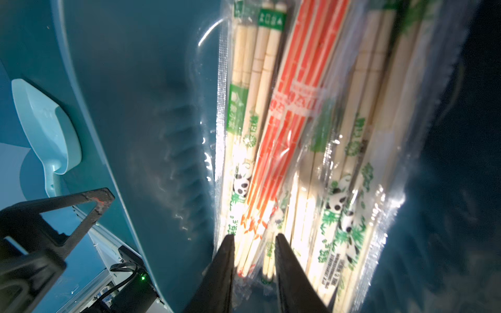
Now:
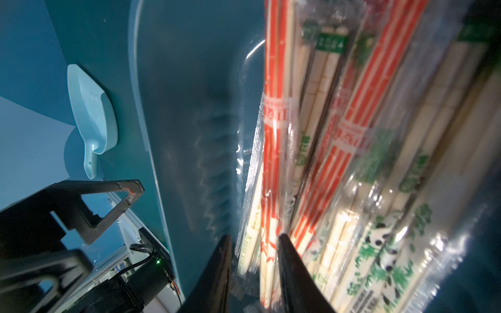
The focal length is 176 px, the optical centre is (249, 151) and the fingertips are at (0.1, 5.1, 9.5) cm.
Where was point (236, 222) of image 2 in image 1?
[213, 215]
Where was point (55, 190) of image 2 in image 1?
[8, 213]
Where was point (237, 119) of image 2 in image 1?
[199, 109]
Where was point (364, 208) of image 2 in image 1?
[320, 176]
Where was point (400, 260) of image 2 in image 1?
[356, 219]
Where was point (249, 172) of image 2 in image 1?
[216, 160]
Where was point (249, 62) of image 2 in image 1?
[202, 50]
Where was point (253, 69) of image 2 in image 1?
[208, 57]
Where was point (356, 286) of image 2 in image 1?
[325, 252]
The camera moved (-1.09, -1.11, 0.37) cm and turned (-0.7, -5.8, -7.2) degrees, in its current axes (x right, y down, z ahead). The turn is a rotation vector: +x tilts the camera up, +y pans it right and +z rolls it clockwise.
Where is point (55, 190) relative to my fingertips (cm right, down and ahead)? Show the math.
Match in image 1: (8, 213)
Lens distortion: small, but non-square pixels can throw off triangulation
Estimated depth ≈ 15.7 cm
Right of the camera ≈ -17.4 cm
Down from the camera ≈ 3.3 cm
Offset = (right, down, depth) − fingertips = (-17.4, 3.3, 15.7) − (0.1, 5.1, 9.5) = (-17.5, -1.8, 6.2) cm
Would closing now pinch that exact spot? no
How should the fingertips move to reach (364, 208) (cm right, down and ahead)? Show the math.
Match in image 1: (320, 176)
Lens distortion: small
Corrected for the turn = (320, 176) rotated by (0.7, 5.8, 7.2) degrees = (338, 185)
Parallax in x = 338 − 364 = -26 px
Pixels from centre = 338 − 249 = 89 px
Depth = (focal length × move right − pixels from centre × move ahead) ÷ parallax = (176 × (-1.09) − 89 × 0.37) ÷ (-26) = (-191.84 − 32.93) ÷ (-26) = -224.77 ÷ (-26) = 8.6 cm
Right of the camera ≈ 5.7 cm
Down from the camera ≈ 2.6 cm
Offset = (right, down, depth) − fingertips = (5.7, 2.6, 8.6) − (0.1, 5.1, 9.5) = (5.6, -2.5, -0.9) cm
Would closing now pinch that exact spot? no
